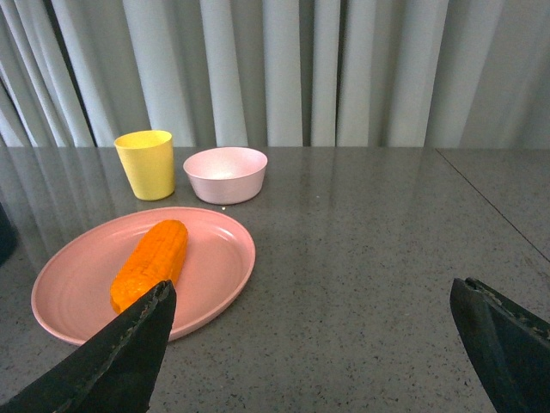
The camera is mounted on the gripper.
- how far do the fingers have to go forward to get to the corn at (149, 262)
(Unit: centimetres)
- 16cm
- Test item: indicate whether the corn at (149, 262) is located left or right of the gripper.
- left
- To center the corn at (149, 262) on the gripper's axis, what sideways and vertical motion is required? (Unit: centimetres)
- left: 12cm, then down: 12cm
